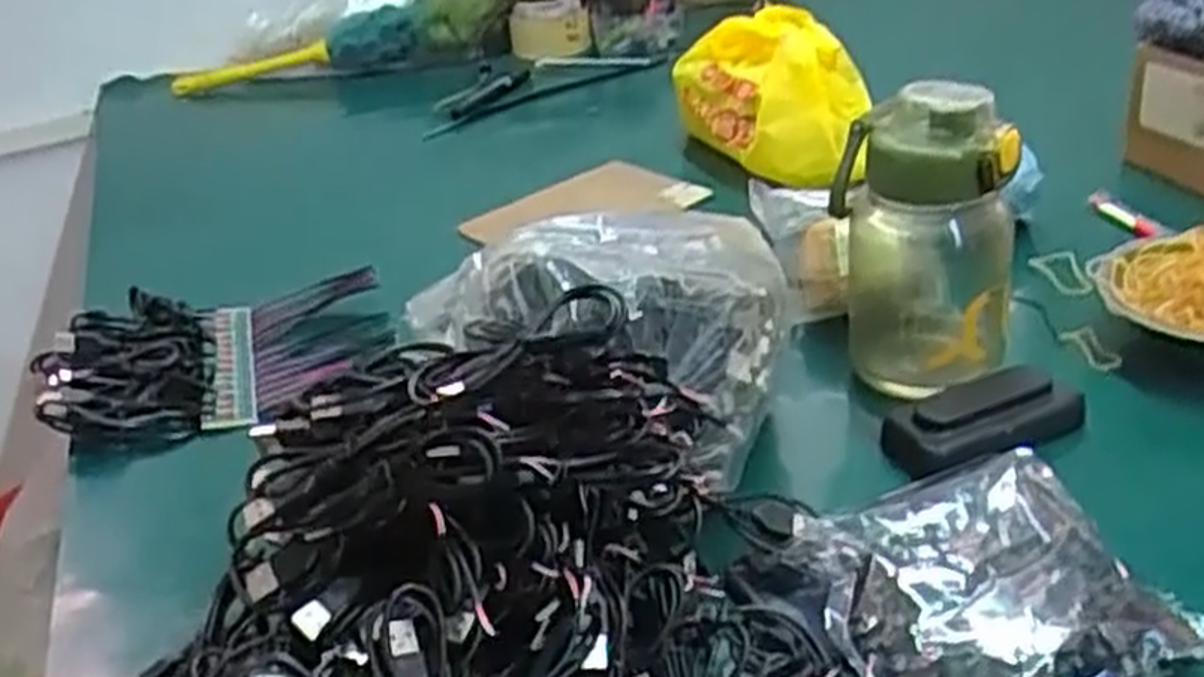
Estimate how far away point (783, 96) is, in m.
0.866
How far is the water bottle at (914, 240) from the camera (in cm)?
62.3
